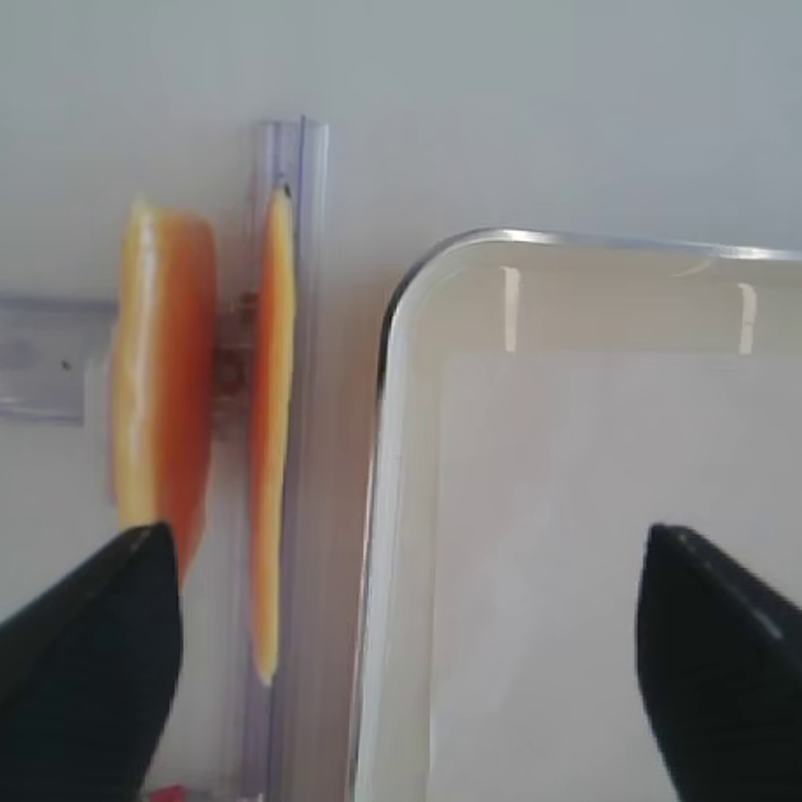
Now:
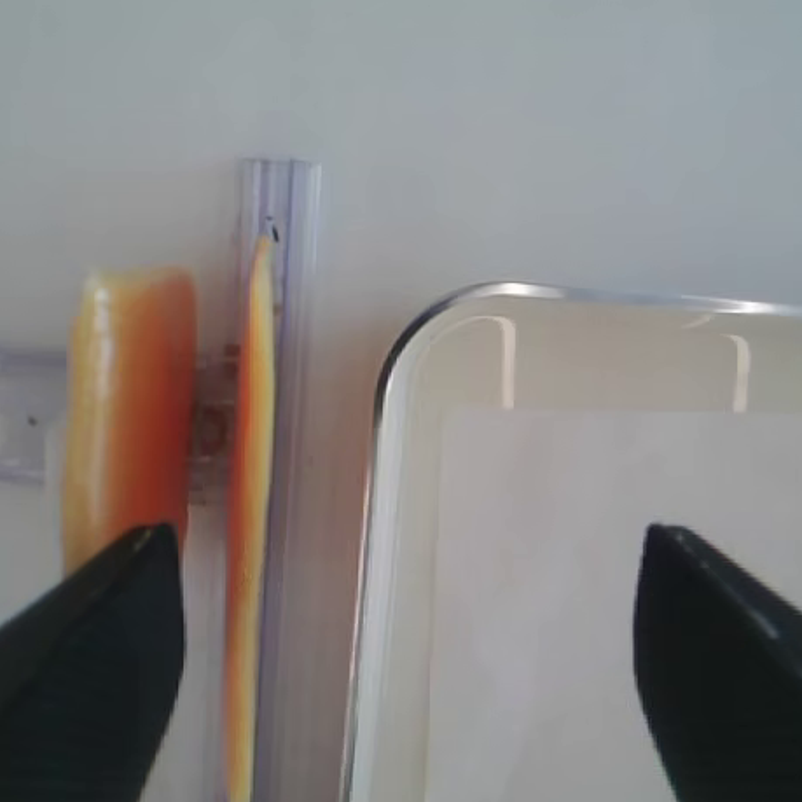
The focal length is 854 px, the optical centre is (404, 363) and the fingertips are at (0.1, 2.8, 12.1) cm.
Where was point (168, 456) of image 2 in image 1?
[195, 394]
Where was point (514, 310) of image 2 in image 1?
[514, 255]
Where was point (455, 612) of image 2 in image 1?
[457, 545]
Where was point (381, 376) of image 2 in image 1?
[385, 320]
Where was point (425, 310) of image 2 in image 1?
[425, 255]
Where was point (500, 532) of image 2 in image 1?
[501, 468]
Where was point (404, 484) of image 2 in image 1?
[408, 424]
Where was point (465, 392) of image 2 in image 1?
[467, 335]
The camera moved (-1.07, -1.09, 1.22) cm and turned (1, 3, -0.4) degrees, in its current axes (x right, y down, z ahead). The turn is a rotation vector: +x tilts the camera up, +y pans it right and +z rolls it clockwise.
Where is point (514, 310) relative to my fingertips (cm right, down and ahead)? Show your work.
Same point in image 1: (514, 255)
Lens distortion: small
Corrected for the turn = (514, 255) rotated by (-1, -3, 0.4) degrees = (469, 271)
Parallax in x = 469 − 514 = -45 px
Pixels from centre = 469 − 404 = 65 px
Depth = (focal length × move right − pixels from centre × move ahead) ÷ parallax = (854 × (-1.07) − 65 × 1.22) ÷ (-45) = (-913.78 − 79.3) ÷ (-45) = -993.08 ÷ (-45) = 22.1 cm
Right of the camera = (x − centre x) × depth ÷ focal length = (514 − 404) × 22.1 ÷ 854 = 2.8 cm
Down from the camera = (y − centre y) × depth ÷ focal length = (310 − 363) × 22.1 ÷ 854 = -1.4 cm
From the fingertips = (right, down, depth) − fingertips = (2.8, -1.4, 22.1) − (0.1, 2.8, 12.1) = (2.7, -4.2, 10.0) cm
Between the fingers? no
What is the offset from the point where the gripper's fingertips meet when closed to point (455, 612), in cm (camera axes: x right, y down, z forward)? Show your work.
Same point in image 1: (457, 545)
Lens distortion: small
Corrected for the turn = (457, 545) rotated by (-1, -3, 0.4) degrees = (411, 561)
Parallax in y = 561 − 612 = -51 px
Pixels from centre = 561 − 363 = 198 px
Depth = (focal length × move down − pixels from centre × move ahead) ÷ parallax = (854 × (-1.09) − 198 × 1.22) ÷ (-51) = (-930.86 − 241.56) ÷ (-51) = -1172.42 ÷ (-51) = 23.0 cm
Right of the camera = (x − centre x) × depth ÷ focal length = (455 − 404) × 23.0 ÷ 854 = 1.4 cm
Down from the camera = (y − centre y) × depth ÷ focal length = (612 − 363) × 23.0 ÷ 854 = 6.7 cm
From the fingertips = (right, down, depth) − fingertips = (1.4, 6.7, 23.0) − (0.1, 2.8, 12.1) = (1.3, 3.9, 10.9) cm
Between the fingers? no
